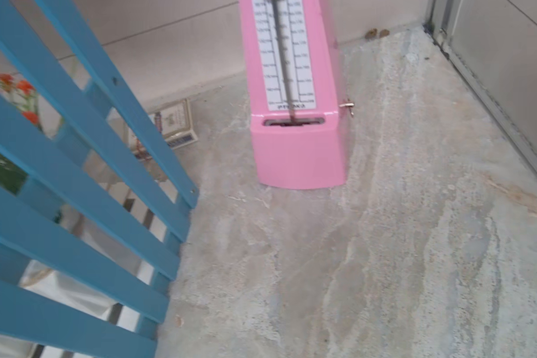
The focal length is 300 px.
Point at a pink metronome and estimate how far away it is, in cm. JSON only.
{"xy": [294, 73], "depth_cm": 23.2}
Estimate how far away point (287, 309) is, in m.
0.253
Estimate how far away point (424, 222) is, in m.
0.267
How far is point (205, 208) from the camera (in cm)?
32.1
